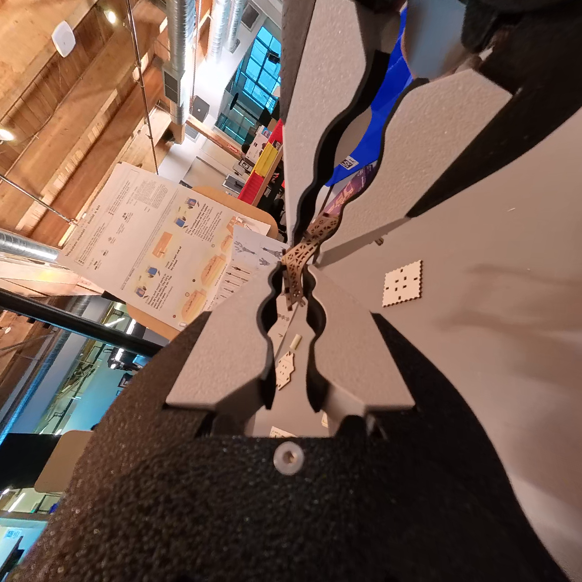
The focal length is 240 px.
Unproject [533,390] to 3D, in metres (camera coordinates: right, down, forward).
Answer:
(0.146, 0.060, 0.147)

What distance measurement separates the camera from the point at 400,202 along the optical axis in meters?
0.092

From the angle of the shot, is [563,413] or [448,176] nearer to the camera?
[448,176]

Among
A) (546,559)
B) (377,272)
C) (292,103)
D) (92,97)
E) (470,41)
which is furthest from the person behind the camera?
(92,97)

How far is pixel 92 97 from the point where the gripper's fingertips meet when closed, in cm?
524.5

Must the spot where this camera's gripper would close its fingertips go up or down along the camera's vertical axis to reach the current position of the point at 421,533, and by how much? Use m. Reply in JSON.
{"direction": "down", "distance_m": 0.055}

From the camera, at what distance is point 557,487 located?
0.405 feet

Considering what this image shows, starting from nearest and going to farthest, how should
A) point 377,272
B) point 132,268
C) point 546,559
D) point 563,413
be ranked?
point 546,559
point 563,413
point 377,272
point 132,268

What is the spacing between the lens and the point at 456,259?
0.755ft

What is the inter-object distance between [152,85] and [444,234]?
672.4cm

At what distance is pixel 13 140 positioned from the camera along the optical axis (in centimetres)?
301.0

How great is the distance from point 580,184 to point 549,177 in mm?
25

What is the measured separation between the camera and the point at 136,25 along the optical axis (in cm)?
373.2

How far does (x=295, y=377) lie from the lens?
37.5 centimetres

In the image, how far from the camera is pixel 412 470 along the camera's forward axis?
0.159 feet

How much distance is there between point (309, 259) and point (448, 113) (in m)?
0.080

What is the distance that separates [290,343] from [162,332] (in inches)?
11.31

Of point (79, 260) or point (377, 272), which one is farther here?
point (79, 260)

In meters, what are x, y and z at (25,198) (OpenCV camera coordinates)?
(-3.573, -1.252, 3.291)

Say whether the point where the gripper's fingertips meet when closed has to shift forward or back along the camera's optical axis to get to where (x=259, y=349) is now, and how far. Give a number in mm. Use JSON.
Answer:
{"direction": "back", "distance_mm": 73}

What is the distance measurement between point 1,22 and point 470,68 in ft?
14.019

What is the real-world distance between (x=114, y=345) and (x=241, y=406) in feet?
2.882

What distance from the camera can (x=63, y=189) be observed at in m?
4.358

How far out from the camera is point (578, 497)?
11.7 cm

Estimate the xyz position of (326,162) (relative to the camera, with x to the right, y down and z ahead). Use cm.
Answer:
(1.6, -5.8, 10.9)

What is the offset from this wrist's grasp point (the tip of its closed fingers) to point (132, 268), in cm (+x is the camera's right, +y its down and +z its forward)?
(-35.1, -3.6, 38.9)
